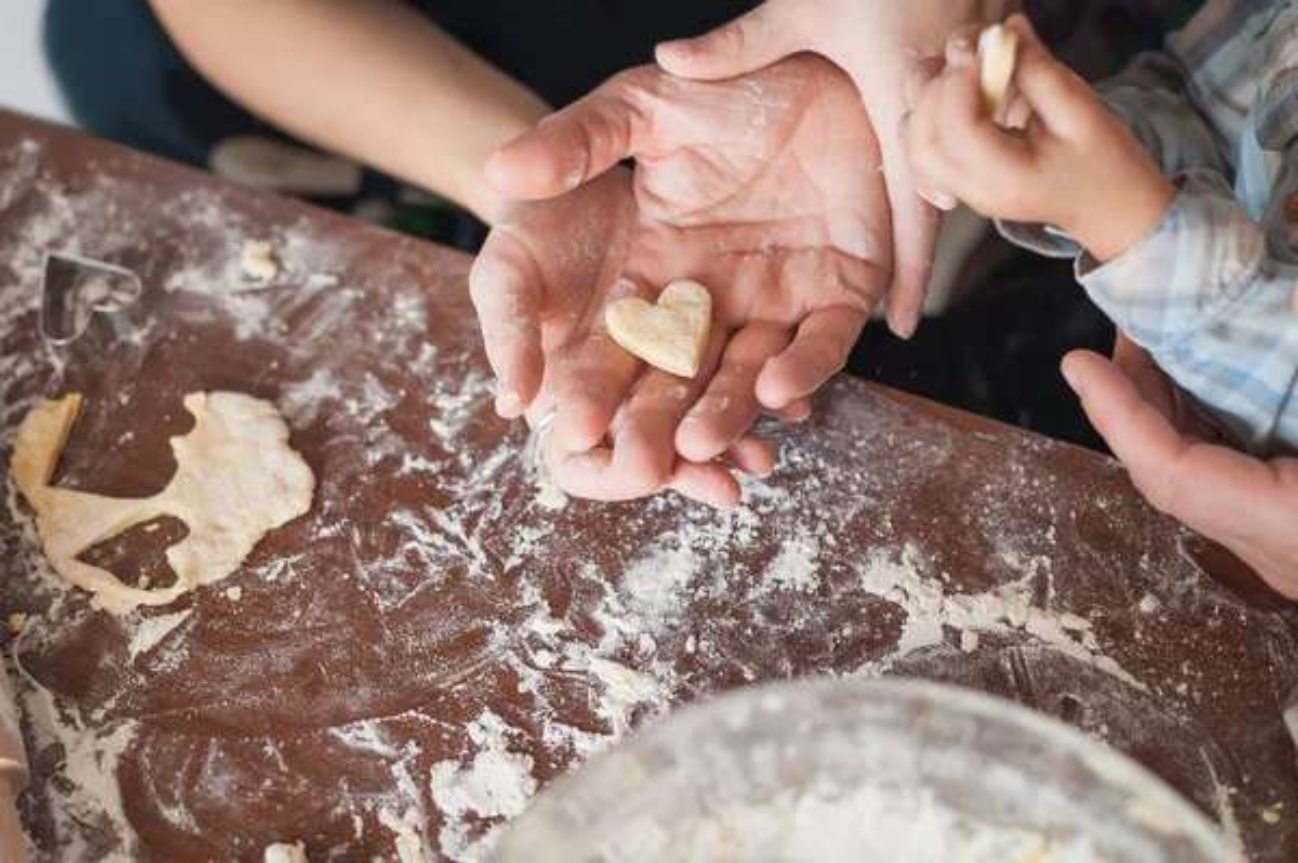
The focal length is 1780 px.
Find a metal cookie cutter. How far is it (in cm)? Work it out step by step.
Position in the image: (83, 297)
Opposite edges: (42, 312), (139, 277)
Size in the image = √((139 - 42)² + (312 - 277)²) = 103 px
True size ≈ 4.3 cm
Distance from the camera = focal length × true size / size in the image = 1780 × 4.3 / 103 = 74.3 cm
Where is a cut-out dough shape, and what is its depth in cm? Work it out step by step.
Position in the image: (200, 494)
Opposite edges: (37, 513), (310, 474)
Size in the image = √((310 - 37)² + (513 - 474)²) = 276 px
True size ≈ 10.6 cm
Distance from the camera = focal length × true size / size in the image = 1780 × 10.6 / 276 = 68.4 cm
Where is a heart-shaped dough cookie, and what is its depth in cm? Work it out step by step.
Position in the image: (665, 327)
Opposite edges: (608, 329), (710, 325)
Size in the image = √((710 - 608)² + (329 - 325)²) = 102 px
True size ≈ 3.8 cm
Distance from the camera = focal length × true size / size in the image = 1780 × 3.8 / 102 = 66.3 cm
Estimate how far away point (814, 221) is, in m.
0.73
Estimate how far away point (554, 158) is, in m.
0.67
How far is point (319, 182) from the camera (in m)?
0.95
